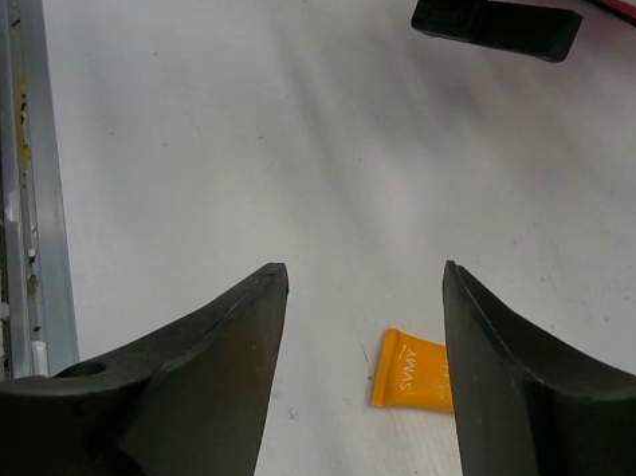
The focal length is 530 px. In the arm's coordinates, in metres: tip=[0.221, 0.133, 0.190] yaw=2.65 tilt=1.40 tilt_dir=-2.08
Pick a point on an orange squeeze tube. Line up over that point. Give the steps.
Orange squeeze tube: pixel (413, 378)
Going straight down, the gripper lands at: (334, 395)
Offset right in the picture ≈ 0.044 m
Offset up in the picture ≈ 0.007 m
Picture right, in the arm's axes = (cos(yaw), sin(yaw)) = (cos(2.65), sin(2.65)) = (-0.882, 0.472)
Picture up, in the arm's axes = (-sin(yaw), cos(yaw)) = (-0.472, -0.882)
Move = offset right × picture right + offset up × picture up = 0.044 × (-0.882, 0.472) + 0.007 × (-0.472, -0.882) = (-0.042, 0.015) m
Target = tip + move = (0.221, 0.133) + (-0.042, 0.015) = (0.179, 0.148) m
Length of the move = √((-0.042)² + 0.015²) = 0.045 m
Lined up before the move (within 0.02 m)? 0.045 ≥ 0.02, so no
